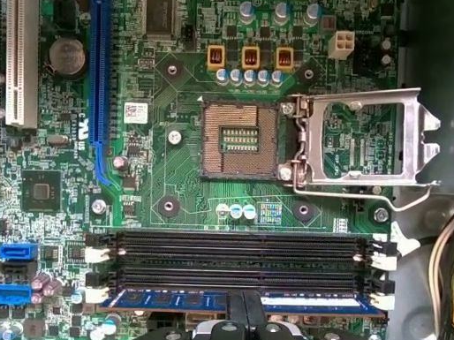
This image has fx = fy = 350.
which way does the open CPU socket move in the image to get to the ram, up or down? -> Down.
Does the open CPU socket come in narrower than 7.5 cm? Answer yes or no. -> Yes.
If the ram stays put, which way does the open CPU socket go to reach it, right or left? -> Left.
